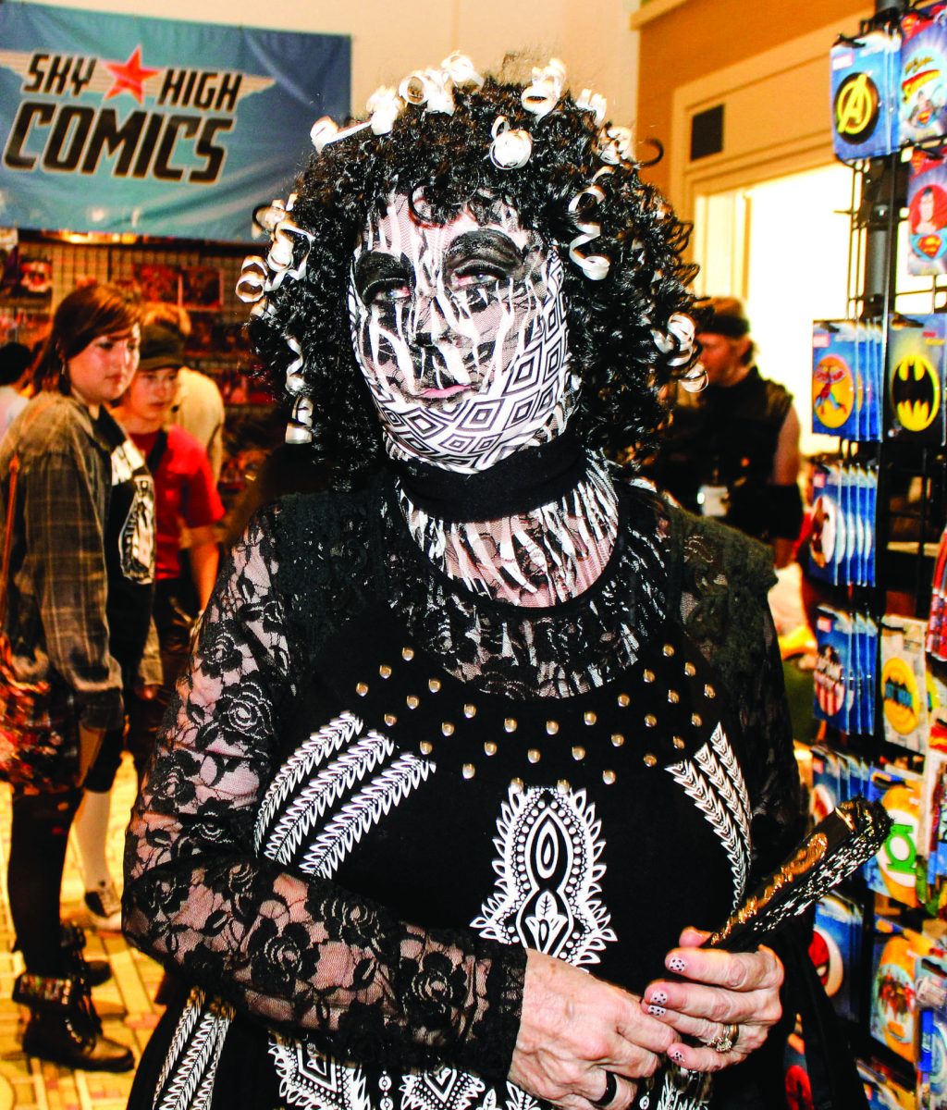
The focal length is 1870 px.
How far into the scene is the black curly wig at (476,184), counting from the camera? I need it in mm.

Approximately 1551 mm.

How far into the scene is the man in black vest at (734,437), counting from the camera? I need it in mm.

Approximately 3698 mm.

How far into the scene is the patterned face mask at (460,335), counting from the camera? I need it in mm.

Approximately 1529 mm.

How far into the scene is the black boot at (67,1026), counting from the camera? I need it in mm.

Approximately 2764 mm.

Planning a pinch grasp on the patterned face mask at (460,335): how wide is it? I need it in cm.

Approximately 17.4 cm.

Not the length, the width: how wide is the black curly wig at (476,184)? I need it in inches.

Approximately 13.6 in.

